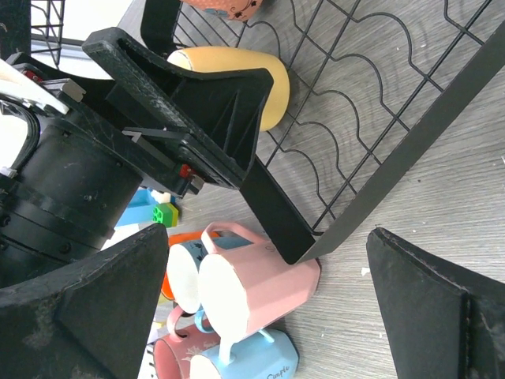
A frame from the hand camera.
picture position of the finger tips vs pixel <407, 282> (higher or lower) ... higher
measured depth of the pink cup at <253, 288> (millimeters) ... 299
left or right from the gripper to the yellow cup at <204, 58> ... left
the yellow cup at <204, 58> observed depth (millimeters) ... 284
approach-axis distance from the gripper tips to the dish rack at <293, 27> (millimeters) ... 280
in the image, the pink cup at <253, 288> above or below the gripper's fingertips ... below
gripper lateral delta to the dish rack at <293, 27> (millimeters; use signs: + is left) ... -24
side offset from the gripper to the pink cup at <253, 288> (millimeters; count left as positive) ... 14
